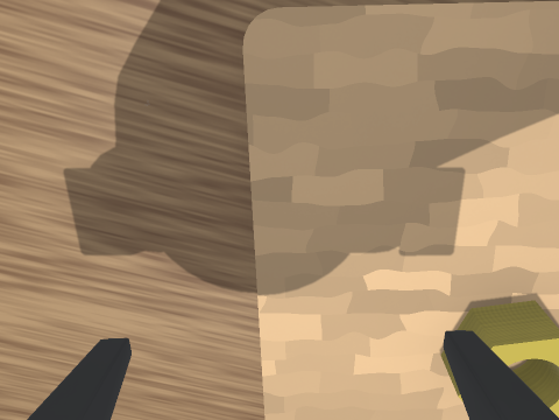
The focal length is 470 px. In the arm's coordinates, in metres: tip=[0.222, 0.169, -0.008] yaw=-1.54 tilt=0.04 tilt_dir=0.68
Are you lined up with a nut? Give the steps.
Nut: pixel (531, 340)
Going straight down, the gripper lands at: (289, 258)
Error right in the picture ≈ 0.075 m
Error up in the picture ≈ -0.019 m
Picture right, in the arm's axes = (cos(yaw), sin(yaw)) = (cos(-1.54), sin(-1.54)) = (0.031, -1.000)
Picture up, in the arm's axes = (-sin(yaw), cos(yaw)) = (1.000, 0.031)
Move = error right × picture right + error up × picture up = 0.075 × (0.031, -1.000) + (-0.019) × (1.000, 0.031) = (-0.017, -0.076) m
Goal = tip + move = (0.222, 0.169) + (-0.017, -0.076) = (0.205, 0.093) m
Distance to move = √((-0.017)² + (-0.076)²) = 0.078 m
Lined up (within 0.02 m)? 0.078 ≥ 0.02, so no
